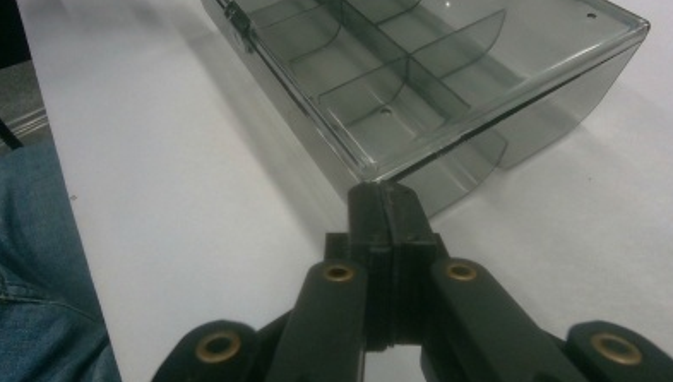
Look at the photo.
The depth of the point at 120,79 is 21.5 cm.
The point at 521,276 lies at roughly 13.6 cm from the camera.
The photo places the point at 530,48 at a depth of 17.6 cm.
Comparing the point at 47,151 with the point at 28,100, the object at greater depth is the point at 28,100.
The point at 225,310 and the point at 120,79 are 15.6 cm apart.
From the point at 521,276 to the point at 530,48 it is 11.1 cm.
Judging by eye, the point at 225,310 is 13.9 cm from the camera.
